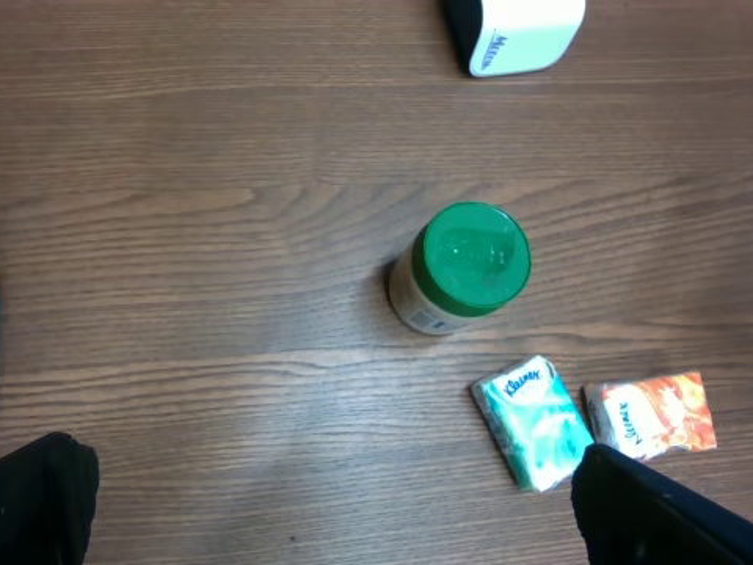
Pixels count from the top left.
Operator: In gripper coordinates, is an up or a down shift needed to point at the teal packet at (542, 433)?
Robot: Down
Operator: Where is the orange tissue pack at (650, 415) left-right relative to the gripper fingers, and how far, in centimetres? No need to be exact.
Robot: Right 21 centimetres
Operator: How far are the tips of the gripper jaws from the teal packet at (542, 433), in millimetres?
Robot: 272 millimetres
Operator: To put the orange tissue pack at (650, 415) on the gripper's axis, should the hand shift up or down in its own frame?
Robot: Down
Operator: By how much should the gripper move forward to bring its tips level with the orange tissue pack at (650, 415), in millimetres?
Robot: 192 millimetres
